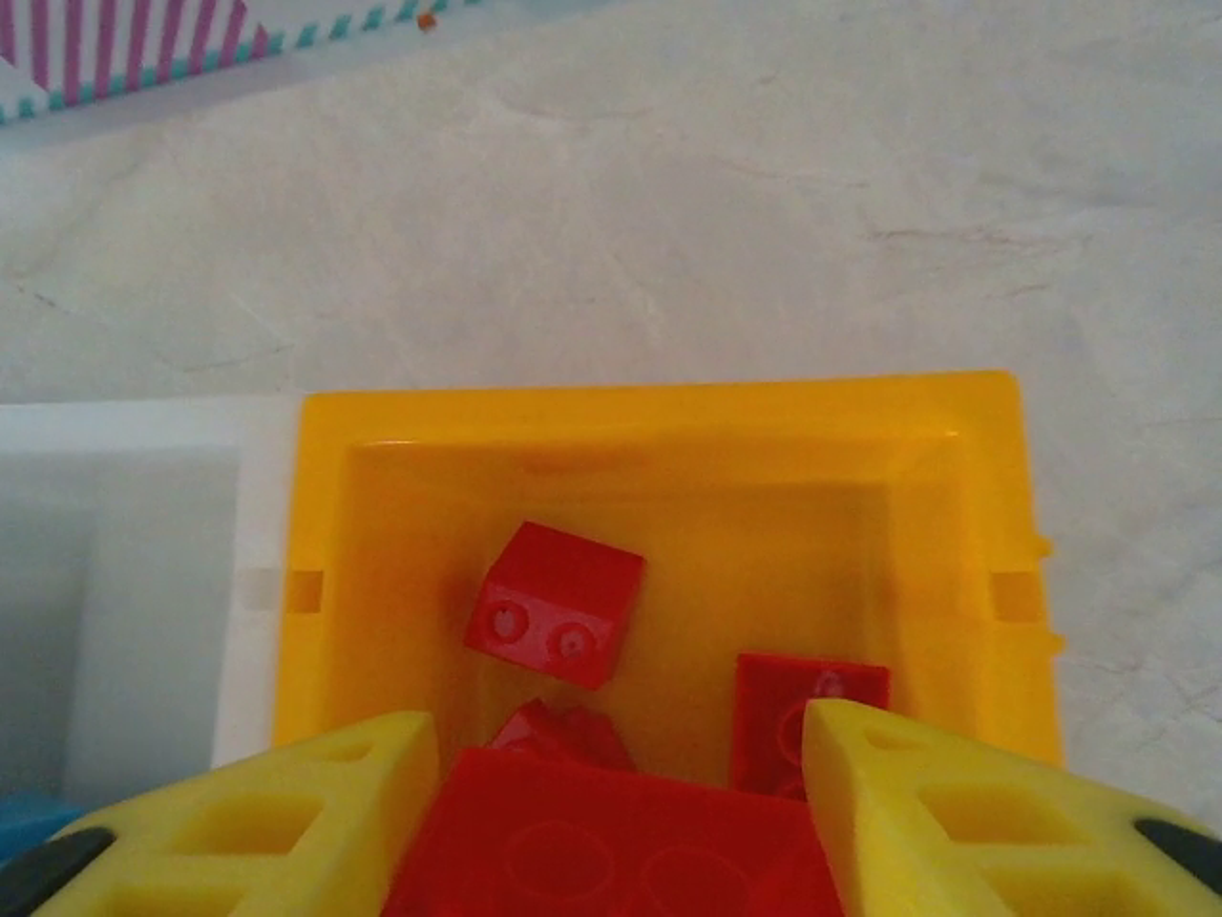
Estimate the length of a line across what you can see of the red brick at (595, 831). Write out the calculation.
Actual span: about 4.3 cm
Edges: (422, 831), (812, 831)
Apparent span = 812 - 422 = 390 px
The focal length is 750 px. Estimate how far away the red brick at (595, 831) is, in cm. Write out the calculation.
Distance = focal length * actual span / apparent span = 750 * 4.3 / 390 = 8.3 cm
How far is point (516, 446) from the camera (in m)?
0.129
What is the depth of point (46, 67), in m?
0.255
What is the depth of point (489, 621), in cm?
16.5
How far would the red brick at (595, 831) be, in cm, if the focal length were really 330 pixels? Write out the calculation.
Distance = focal length * actual span / apparent span = 330 * 4.3 / 390 = 3.6 cm
